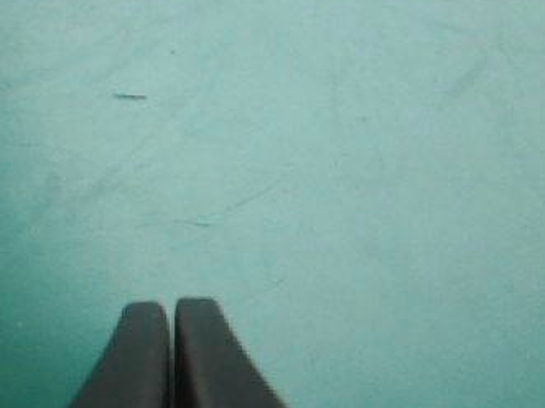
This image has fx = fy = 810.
| the teal-green cover at 303,40 distance to camera | 239 mm |
